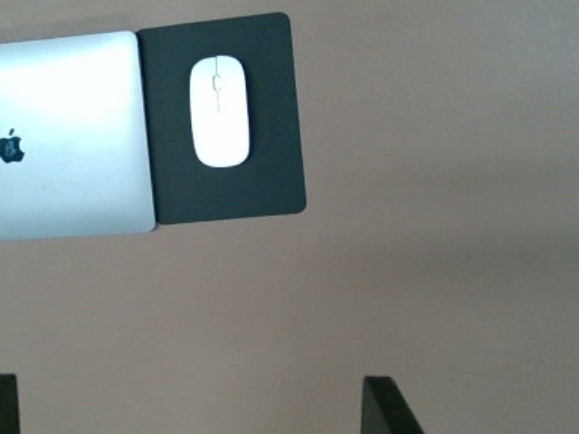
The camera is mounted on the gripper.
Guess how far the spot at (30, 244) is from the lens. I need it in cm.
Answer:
62.5 cm
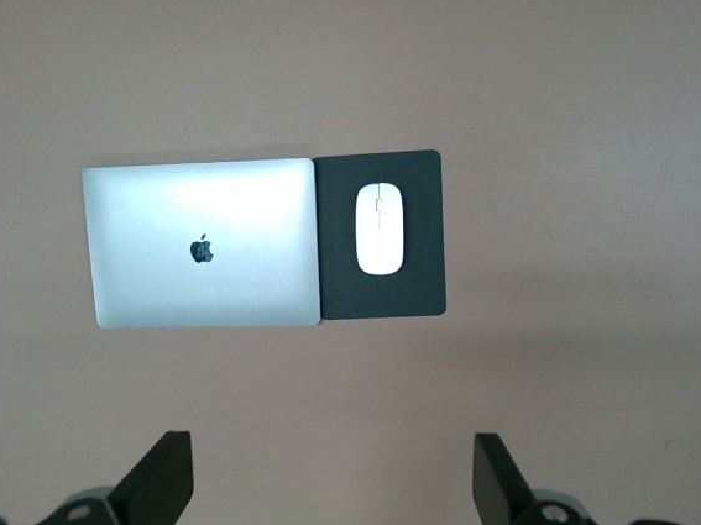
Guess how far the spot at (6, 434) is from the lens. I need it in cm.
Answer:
67.9 cm
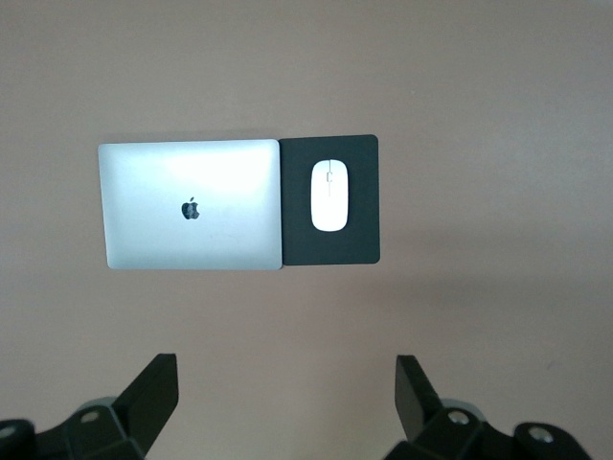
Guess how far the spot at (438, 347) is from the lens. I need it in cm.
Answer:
62.7 cm
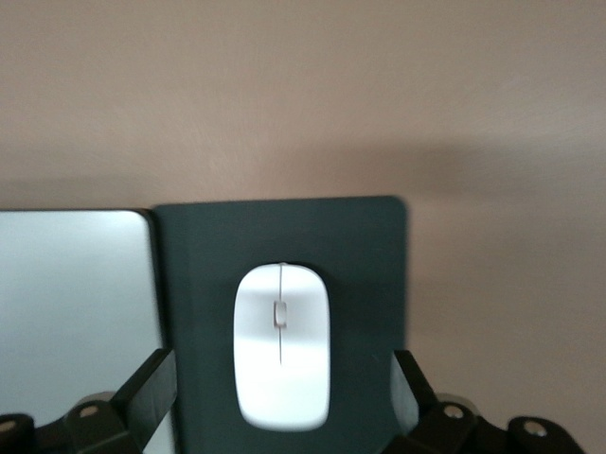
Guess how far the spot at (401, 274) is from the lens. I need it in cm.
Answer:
21.9 cm
